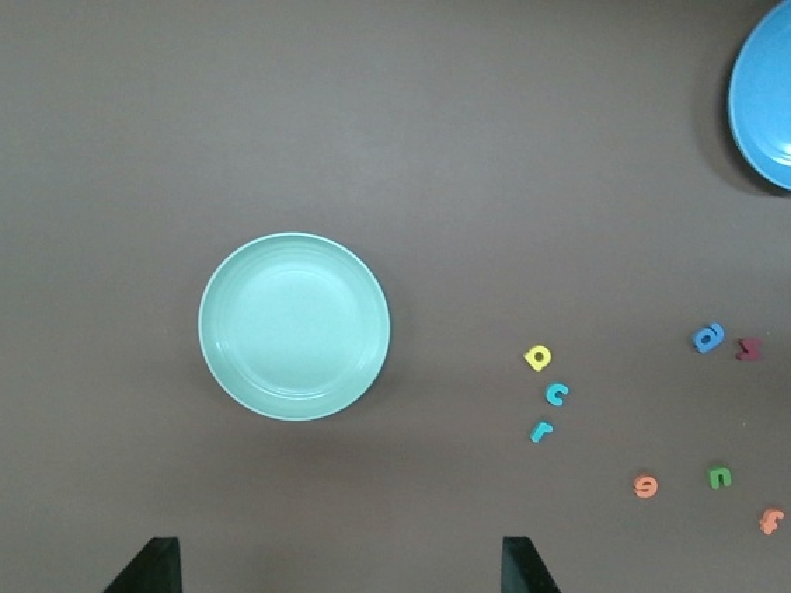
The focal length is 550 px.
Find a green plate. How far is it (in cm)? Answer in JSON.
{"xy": [293, 327], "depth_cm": 58.4}
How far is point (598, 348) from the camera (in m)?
0.603
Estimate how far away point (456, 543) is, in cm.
64.1
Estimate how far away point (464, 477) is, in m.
0.626
